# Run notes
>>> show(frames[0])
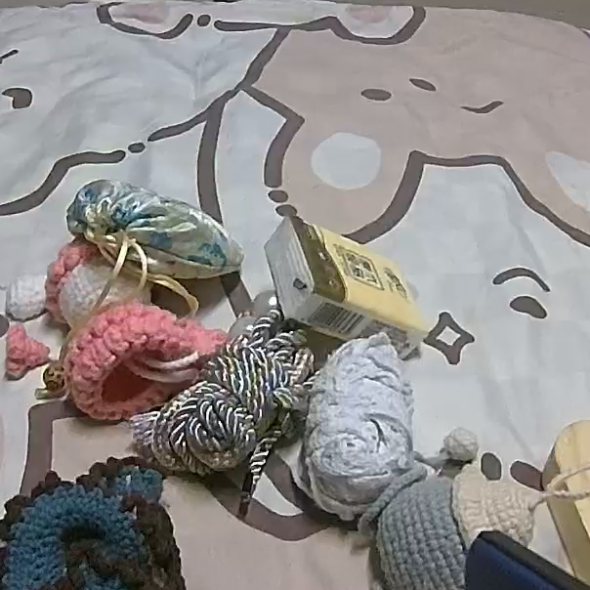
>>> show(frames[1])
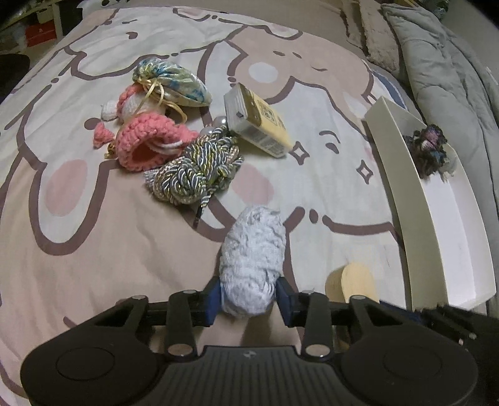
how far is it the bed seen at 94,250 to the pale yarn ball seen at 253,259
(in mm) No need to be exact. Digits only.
122

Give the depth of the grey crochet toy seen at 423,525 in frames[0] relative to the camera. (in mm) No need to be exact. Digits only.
246

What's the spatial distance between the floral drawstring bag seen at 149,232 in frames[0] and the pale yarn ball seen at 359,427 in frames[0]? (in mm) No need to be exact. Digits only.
128

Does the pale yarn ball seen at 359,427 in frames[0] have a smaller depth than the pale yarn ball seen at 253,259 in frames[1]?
No

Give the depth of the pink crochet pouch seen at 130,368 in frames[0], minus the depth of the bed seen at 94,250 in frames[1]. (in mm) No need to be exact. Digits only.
162

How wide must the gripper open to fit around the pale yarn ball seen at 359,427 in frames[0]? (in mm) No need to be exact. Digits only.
45

